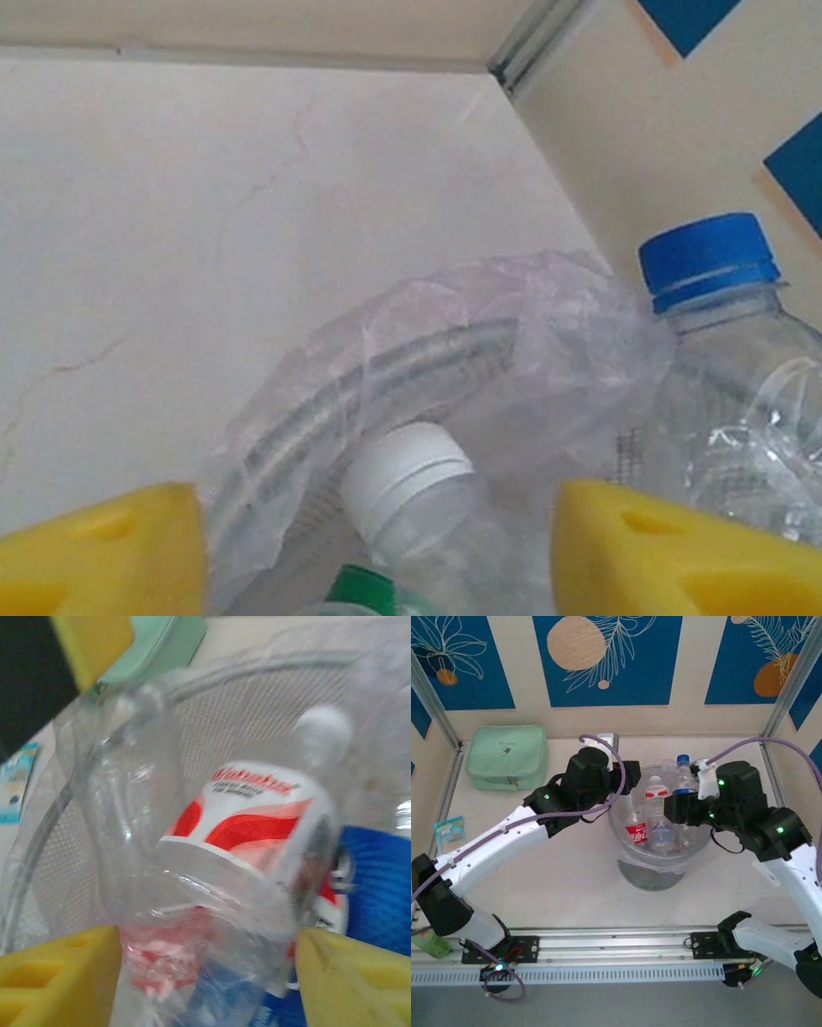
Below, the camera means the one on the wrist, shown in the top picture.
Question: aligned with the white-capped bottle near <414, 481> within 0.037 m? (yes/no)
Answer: no

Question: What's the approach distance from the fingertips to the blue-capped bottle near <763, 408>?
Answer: 0.087 m

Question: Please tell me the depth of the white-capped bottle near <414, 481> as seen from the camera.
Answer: 0.198 m

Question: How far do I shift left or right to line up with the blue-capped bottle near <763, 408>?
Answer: right by 0.092 m

